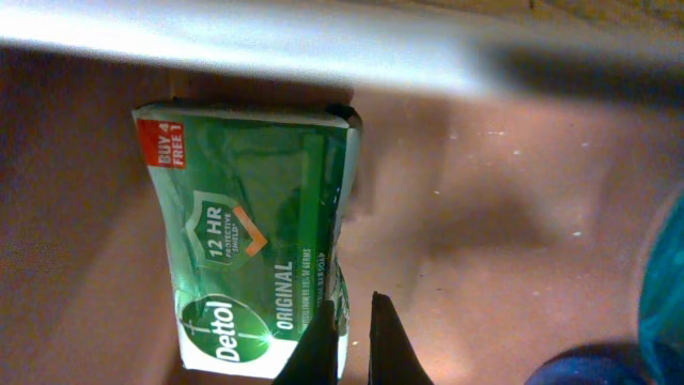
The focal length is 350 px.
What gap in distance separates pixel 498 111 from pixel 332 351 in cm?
7.3

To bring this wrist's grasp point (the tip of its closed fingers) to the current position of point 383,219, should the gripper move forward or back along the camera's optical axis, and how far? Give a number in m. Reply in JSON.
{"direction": "forward", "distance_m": 0.018}

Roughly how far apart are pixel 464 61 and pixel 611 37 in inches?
1.31

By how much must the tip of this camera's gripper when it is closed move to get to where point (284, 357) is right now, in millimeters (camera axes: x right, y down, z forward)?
(-16, 14, 7)

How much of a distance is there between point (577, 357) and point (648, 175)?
0.07 metres

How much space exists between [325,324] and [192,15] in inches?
3.55

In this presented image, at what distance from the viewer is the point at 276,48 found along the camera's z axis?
9.8cm

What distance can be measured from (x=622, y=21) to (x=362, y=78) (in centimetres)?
6.2

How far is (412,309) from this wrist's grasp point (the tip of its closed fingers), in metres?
0.04

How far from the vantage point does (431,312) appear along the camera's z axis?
0.400 feet

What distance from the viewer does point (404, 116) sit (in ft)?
0.32

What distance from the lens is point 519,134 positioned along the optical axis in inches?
3.69

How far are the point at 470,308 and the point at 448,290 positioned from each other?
10mm

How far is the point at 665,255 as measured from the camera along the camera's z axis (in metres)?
0.10

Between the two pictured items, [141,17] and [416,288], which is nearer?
[141,17]

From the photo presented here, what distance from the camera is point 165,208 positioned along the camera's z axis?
8.8cm

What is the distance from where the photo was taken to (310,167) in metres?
0.08

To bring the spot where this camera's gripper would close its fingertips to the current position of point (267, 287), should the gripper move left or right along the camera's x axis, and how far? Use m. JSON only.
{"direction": "left", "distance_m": 0.018}

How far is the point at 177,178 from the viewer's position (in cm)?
8.5

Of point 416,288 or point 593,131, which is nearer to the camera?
point 593,131

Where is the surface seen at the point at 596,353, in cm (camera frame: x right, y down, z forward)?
(8.5, 5.3, 11.3)

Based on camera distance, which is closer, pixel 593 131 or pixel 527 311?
pixel 593 131

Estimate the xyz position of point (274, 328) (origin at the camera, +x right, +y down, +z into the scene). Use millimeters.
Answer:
(-18, 38, 97)

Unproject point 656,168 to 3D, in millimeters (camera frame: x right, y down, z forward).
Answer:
(83, -6, 89)

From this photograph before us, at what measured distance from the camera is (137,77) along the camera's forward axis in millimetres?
105
